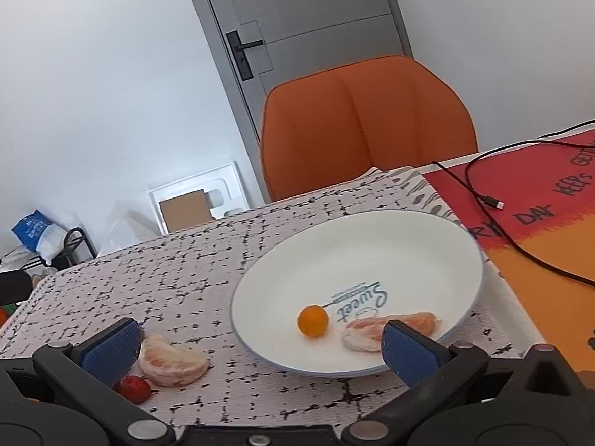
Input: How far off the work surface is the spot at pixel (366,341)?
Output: Around 2.1 cm.
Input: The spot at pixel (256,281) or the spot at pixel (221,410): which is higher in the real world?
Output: The spot at pixel (256,281).
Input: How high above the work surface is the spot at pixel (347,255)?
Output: Around 1.6 cm.
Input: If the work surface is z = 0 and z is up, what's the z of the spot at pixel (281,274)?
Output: Around 2.4 cm.
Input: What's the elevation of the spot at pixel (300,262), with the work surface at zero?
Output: Around 2.3 cm.
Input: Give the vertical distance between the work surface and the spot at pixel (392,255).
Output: Around 1.5 cm.
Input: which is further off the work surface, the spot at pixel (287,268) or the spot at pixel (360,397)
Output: The spot at pixel (287,268).
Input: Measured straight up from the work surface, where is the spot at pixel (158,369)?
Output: Around 1.7 cm.
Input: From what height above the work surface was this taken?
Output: Around 21.1 cm.
